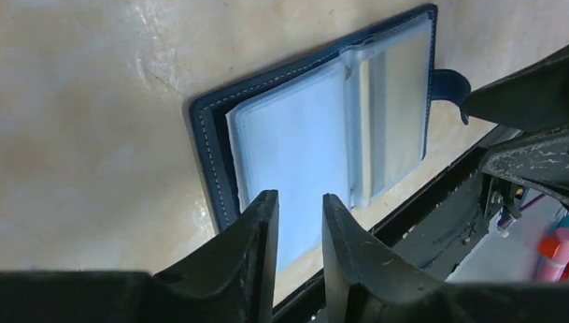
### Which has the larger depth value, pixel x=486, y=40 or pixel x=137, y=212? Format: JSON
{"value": "pixel x=486, y=40"}

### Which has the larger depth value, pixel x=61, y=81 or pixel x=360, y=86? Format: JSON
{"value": "pixel x=360, y=86"}

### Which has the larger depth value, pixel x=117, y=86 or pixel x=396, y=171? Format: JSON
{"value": "pixel x=396, y=171"}

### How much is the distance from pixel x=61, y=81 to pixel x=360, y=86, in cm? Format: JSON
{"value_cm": 12.5}

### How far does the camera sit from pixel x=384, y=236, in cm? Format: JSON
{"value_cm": 30.5}

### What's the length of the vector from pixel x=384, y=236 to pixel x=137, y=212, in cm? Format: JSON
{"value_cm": 20.6}

